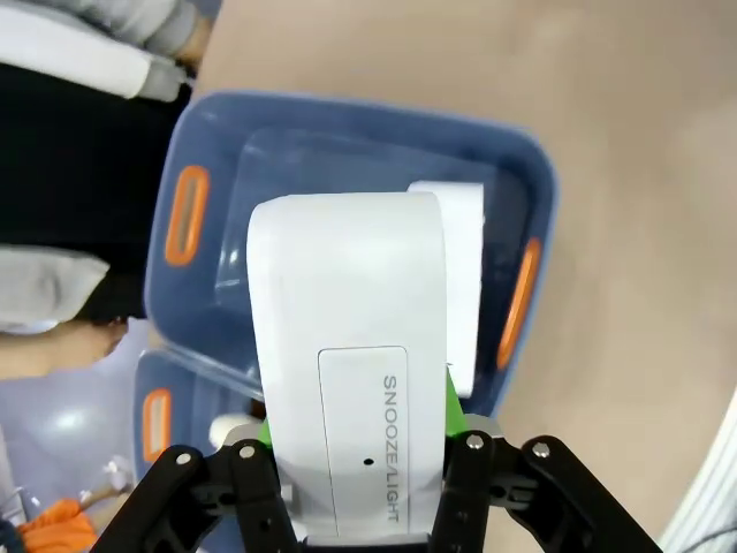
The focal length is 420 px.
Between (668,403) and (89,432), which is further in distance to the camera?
(89,432)

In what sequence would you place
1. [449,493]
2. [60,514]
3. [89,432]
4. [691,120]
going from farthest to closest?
1. [89,432]
2. [60,514]
3. [691,120]
4. [449,493]

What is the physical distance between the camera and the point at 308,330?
95mm

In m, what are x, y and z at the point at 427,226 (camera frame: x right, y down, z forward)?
(0.014, -0.013, 0.093)

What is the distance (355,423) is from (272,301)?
3.6 cm

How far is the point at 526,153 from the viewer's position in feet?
0.786

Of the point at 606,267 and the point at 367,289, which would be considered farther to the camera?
the point at 606,267

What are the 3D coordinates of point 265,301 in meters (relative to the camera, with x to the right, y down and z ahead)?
(-0.024, 0.004, 0.095)

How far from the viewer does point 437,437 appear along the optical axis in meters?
0.101

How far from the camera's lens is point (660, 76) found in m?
0.265

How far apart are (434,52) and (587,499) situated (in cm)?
34.6

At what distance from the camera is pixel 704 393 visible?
0.897ft

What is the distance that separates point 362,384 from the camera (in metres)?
0.096

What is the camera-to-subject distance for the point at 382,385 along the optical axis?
97 mm

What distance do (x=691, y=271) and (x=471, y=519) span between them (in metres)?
0.319

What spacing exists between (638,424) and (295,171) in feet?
1.240

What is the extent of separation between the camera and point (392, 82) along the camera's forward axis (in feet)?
1.089

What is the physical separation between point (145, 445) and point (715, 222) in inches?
21.88

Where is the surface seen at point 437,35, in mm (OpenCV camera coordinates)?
(60, -216, 317)

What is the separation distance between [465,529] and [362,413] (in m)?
0.037

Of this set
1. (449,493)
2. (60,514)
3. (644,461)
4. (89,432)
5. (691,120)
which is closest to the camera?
(449,493)

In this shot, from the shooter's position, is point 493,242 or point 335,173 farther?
point 335,173

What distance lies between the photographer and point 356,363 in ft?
0.314
